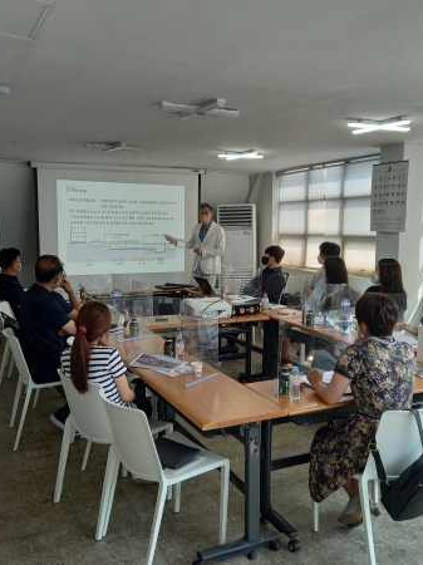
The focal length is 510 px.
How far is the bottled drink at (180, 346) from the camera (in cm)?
330.1
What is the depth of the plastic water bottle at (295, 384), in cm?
255.3
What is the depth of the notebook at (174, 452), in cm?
241.2
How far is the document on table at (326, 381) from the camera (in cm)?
280.0
